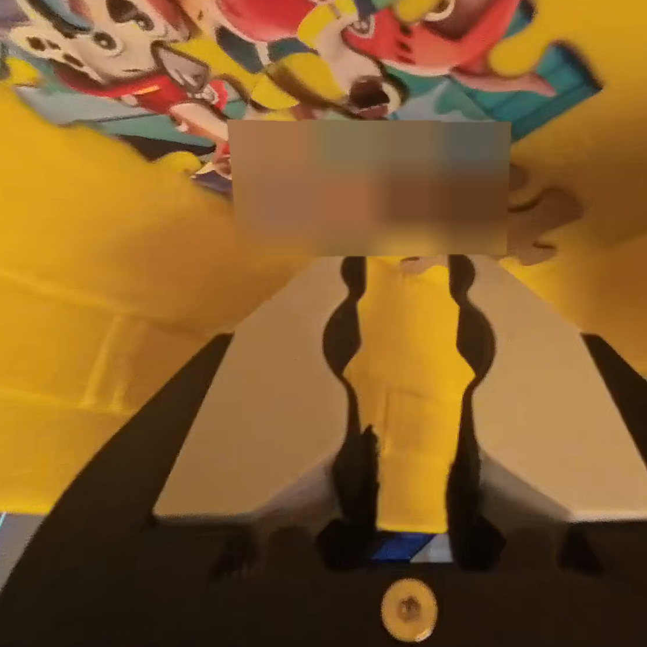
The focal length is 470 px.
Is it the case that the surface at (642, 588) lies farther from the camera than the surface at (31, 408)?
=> No.
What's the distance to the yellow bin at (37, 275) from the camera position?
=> ~13.8 cm.
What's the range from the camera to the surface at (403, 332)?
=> ~19.6 cm.
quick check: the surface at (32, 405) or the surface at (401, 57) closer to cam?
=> The surface at (401, 57).
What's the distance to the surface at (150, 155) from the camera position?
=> ~15.1 cm.
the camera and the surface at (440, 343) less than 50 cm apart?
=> Yes.
